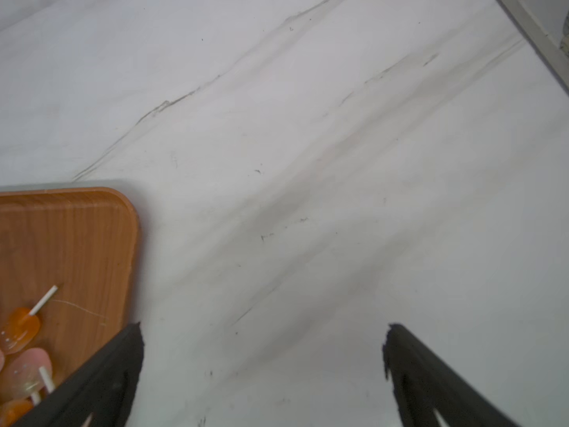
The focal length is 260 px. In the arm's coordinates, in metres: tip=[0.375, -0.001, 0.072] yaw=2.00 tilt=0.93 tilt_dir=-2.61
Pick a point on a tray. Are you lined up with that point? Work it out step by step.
Tray: pixel (58, 229)
Going straight down, the gripper lands at: (278, 340)
Offset right in the picture ≈ -0.156 m
Offset up in the picture ≈ 0.064 m
Picture right, in the arm's axes = (cos(yaw), sin(yaw)) = (cos(2.00), sin(2.00)) = (-0.416, 0.909)
Picture up, in the arm's axes = (-sin(yaw), cos(yaw)) = (-0.909, -0.416)
Move = offset right × picture right + offset up × picture up = -0.156 × (-0.416, 0.909) + 0.064 × (-0.909, -0.416) = (0.007, -0.168) m
New position = tip + move = (0.375, -0.001) + (0.007, -0.168) = (0.382, -0.169) m
Distance to move = √(0.007² + (-0.168)²) = 0.168 m
Lined up (within 0.02 m)? 0.168 ≥ 0.02, so no
